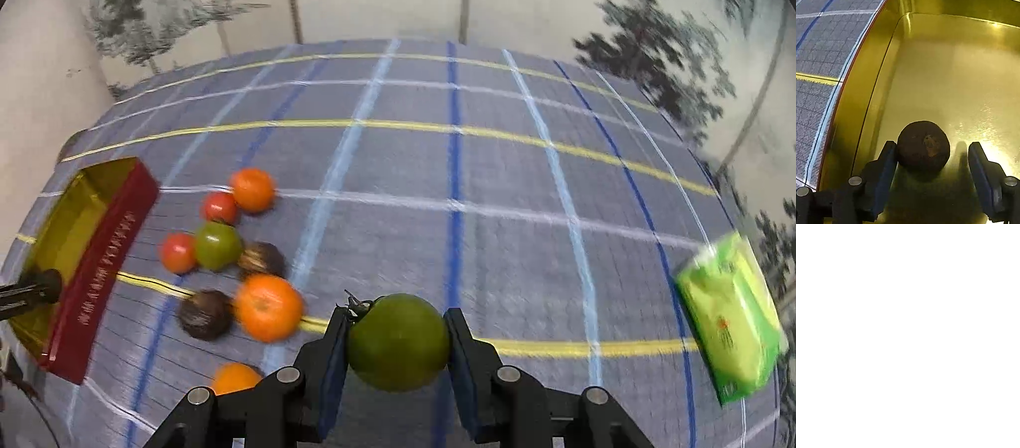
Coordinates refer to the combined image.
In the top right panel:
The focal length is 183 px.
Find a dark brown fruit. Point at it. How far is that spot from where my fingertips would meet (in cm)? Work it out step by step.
Where the fingertips would meet: pixel (931, 145), depth ≈ 13.1 cm
Dark brown fruit: pixel (922, 146), depth ≈ 10.9 cm
Ahead = object depth − fingertip depth = 10.9 − 13.1 = -2.2 cm
Right of the fingertips ≈ -0.5 cm
Down from the fingertips ≈ -0.5 cm
Total distance = √(ahead² + right² + down²) = √((-2.2)² + (-0.5)² + (-0.5)²) = 2.3 cm
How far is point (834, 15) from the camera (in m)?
0.220
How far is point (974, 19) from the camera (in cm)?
20.0
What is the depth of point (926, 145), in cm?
10.9
